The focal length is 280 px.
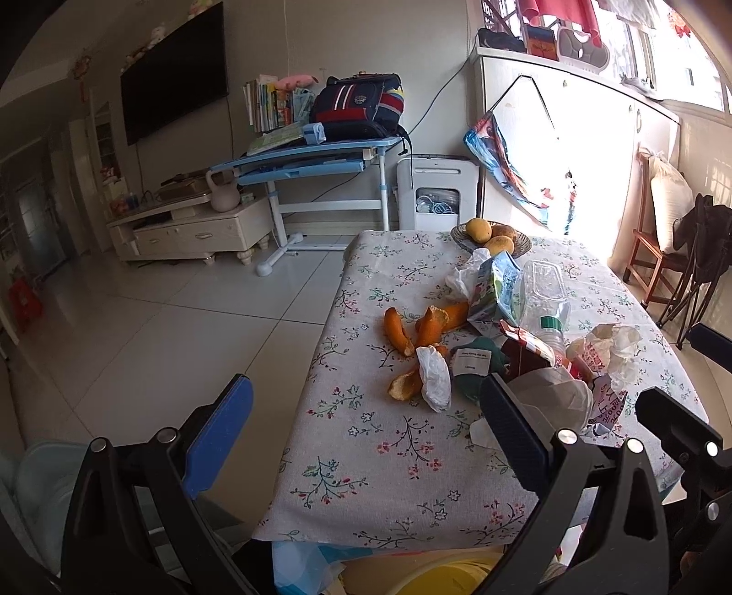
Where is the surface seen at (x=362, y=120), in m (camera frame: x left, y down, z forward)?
(0.009, -0.606, 0.829)

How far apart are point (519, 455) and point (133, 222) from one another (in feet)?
7.957

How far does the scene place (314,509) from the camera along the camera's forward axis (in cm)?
16.3

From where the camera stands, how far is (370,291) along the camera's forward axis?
1.266 ft

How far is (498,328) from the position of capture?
0.278 m

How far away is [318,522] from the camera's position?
6.42 inches

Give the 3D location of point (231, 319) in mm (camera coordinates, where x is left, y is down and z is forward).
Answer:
(542, 87, 1063)

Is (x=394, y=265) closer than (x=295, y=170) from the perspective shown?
Yes

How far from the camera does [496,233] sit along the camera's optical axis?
46.4cm

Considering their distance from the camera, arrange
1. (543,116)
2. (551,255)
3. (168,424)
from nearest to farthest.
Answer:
1. (551,255)
2. (168,424)
3. (543,116)

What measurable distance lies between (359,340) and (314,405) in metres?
0.095

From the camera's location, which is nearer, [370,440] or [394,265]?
[370,440]

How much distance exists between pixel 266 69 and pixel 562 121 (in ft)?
4.866

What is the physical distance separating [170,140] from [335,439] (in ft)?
7.205

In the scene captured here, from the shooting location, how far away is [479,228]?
472mm

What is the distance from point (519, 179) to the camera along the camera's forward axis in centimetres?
95.6

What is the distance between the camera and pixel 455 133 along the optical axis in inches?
45.03

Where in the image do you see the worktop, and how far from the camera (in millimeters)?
(366, 480), 181 millimeters
